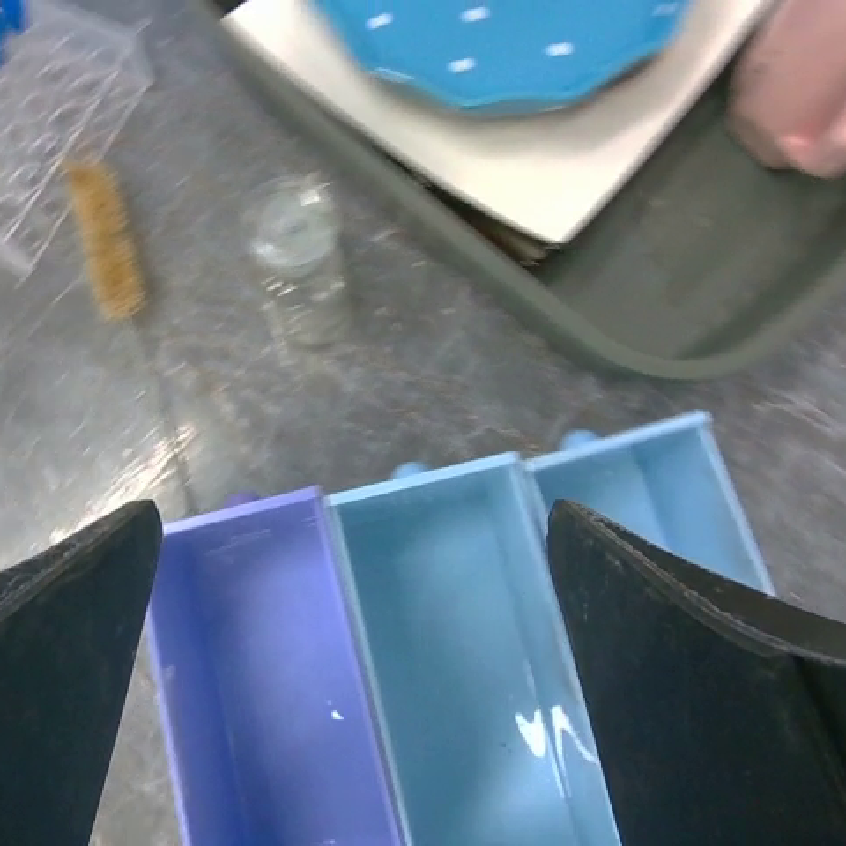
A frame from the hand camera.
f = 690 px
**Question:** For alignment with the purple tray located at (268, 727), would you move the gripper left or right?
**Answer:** left

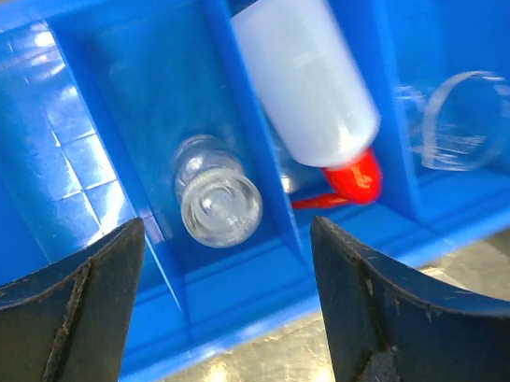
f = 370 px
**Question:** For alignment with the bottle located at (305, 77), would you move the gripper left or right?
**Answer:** right

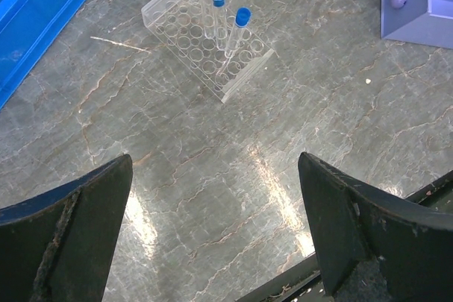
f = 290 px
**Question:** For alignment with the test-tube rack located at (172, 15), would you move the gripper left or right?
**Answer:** left

